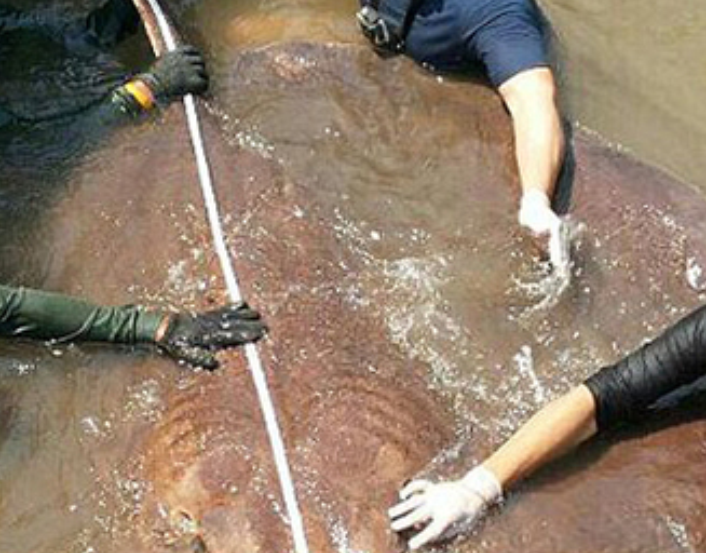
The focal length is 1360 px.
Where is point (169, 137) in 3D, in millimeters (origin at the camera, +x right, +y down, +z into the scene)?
(-729, -553, 5450)

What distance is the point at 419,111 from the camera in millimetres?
5672

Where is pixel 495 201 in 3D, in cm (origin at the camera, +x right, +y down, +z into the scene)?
(55, -29, 525)

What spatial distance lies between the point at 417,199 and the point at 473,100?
0.70 meters

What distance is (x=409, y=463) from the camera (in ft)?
13.8

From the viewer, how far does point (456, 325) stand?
4785 millimetres

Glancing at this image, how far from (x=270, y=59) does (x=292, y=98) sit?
0.87 feet

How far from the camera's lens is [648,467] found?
14.0 feet

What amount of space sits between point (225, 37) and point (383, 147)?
1.50 m

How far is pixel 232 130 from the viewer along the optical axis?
18.0 ft

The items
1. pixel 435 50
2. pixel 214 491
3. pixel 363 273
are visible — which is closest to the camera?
pixel 214 491

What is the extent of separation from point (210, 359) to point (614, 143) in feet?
8.01

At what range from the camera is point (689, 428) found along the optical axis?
4.37m

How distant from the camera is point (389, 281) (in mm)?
4907

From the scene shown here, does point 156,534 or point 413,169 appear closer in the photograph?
point 156,534

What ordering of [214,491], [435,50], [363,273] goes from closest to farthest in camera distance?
[214,491] → [363,273] → [435,50]

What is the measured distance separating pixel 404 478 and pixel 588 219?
1519 mm

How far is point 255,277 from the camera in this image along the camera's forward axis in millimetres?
4828

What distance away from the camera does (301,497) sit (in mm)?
4049

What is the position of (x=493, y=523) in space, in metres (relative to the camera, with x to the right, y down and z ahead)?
(0.42, 0.74, 4.07)

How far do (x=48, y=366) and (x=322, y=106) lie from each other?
1563 millimetres

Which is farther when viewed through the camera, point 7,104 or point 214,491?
point 7,104
